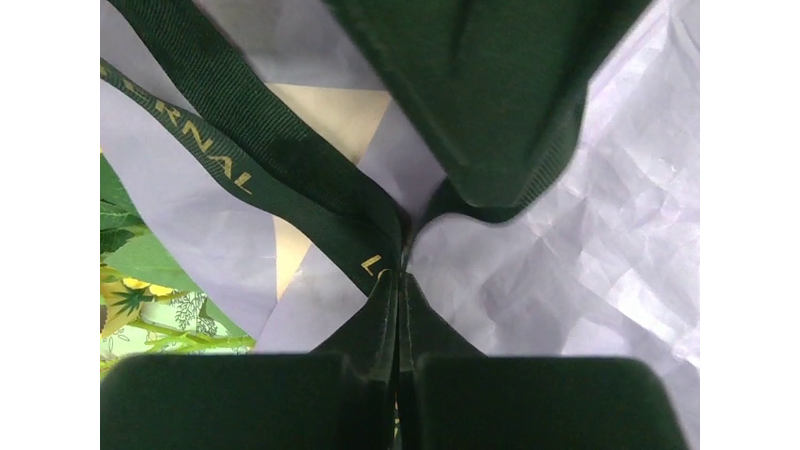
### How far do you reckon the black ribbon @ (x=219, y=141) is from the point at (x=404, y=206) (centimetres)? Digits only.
6.2

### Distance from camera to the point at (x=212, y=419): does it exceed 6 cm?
no

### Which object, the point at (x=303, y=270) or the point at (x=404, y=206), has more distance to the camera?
point at (x=303, y=270)

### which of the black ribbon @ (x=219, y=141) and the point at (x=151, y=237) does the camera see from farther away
point at (x=151, y=237)

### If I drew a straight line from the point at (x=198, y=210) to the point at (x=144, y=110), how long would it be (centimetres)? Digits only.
3.6

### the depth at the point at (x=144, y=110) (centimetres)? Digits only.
13.0

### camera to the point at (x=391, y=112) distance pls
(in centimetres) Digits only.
12.6

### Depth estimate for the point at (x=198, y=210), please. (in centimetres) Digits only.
14.4

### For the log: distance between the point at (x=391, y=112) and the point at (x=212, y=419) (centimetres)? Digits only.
10.8

